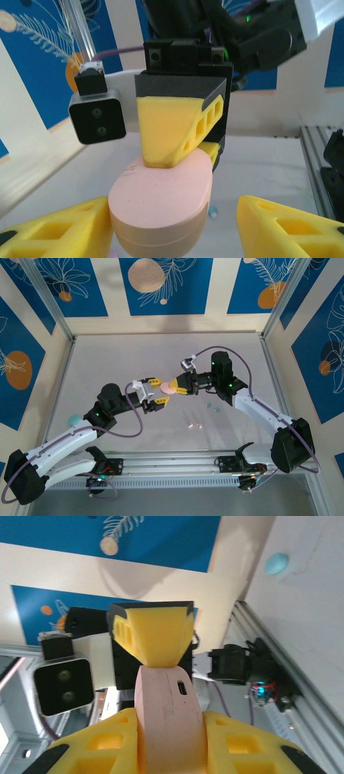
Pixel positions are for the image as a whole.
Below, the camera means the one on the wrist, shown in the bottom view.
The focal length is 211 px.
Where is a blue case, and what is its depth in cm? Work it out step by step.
Pixel: (277, 562)
Endpoints: (266, 562), (287, 565)
Apparent size = √((287 − 266)² + (565 − 562)²) = 21 px
Actual size ≈ 5.0 cm
Depth = focal length × actual size / apparent size = 211 × 5.0 / 21 = 50.2 cm
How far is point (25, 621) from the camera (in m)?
0.73
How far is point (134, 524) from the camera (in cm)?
58.5
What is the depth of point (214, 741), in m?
0.07
